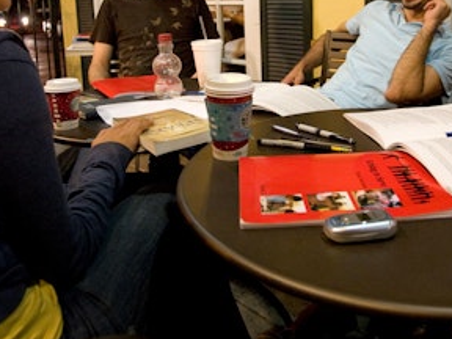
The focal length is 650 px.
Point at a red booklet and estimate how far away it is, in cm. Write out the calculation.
Location: (336, 189)
Endpoints: (239, 189), (446, 190)
Size in pixels = sqrt((446 - 239)^2 + (190 - 189)^2) = 207 px
True size: about 27.1 cm
Distance = focal length * true size / size in pixels = 650 * 27.1 / 207 = 85.1 cm
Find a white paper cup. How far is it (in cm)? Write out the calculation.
Location: (229, 113)
Endpoints: (229, 72), (229, 159)
Size in pixels = 159 - 72 = 87 px
True size: about 12.6 cm
Distance = focal length * true size / size in pixels = 650 * 12.6 / 87 = 94.1 cm
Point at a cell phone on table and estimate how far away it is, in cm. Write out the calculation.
Location: (360, 226)
Endpoints: (322, 228), (396, 223)
Size in pixels = sqrt((396 - 322)^2 + (228 - 223)^2) = 74 px
True size: about 8.4 cm
Distance = focal length * true size / size in pixels = 650 * 8.4 / 74 = 73.8 cm
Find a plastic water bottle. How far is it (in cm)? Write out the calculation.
Location: (167, 69)
Endpoints: (165, 32), (168, 98)
Size in pixels = sqrt((168 - 165)^2 + (98 - 32)^2) = 66 px
True size: about 15.4 cm
Distance = focal length * true size / size in pixels = 650 * 15.4 / 66 = 151.7 cm
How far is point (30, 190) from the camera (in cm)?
73.3
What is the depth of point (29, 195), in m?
0.733
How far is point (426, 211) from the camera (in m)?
0.777
